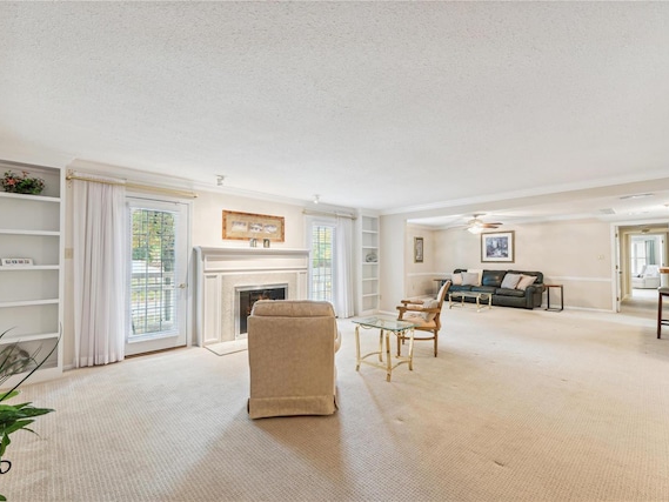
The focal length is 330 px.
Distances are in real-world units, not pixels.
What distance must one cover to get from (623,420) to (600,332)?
141 inches

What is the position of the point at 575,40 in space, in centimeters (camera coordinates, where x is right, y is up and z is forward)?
(122, 106, 164)

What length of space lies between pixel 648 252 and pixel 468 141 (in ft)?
43.5

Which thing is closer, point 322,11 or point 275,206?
point 322,11

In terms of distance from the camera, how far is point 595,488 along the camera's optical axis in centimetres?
176

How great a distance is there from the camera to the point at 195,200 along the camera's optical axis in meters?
4.95

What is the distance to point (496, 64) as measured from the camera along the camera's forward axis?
1.86m

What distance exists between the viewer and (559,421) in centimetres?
249

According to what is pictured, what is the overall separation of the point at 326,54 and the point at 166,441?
2690 millimetres

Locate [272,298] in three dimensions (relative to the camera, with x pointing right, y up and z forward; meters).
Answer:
(-1.03, -0.79, 5.59)

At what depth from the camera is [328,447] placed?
2.21m

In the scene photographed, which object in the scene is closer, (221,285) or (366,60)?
(366,60)

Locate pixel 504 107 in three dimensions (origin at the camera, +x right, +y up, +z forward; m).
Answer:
(1.25, 1.05, 2.39)

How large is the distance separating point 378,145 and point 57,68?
2.39m

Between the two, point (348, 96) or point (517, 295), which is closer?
point (348, 96)

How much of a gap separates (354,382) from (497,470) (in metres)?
1.60

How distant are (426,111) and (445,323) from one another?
4.65 metres

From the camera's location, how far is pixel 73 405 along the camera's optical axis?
115 inches

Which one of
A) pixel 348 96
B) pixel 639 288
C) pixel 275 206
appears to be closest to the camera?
pixel 348 96

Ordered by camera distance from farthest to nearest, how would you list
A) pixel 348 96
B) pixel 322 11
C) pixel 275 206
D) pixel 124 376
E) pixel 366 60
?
pixel 275 206 → pixel 124 376 → pixel 348 96 → pixel 366 60 → pixel 322 11

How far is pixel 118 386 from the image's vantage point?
11.0ft

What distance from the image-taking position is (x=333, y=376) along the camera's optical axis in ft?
8.87

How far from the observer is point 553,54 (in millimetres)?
1760
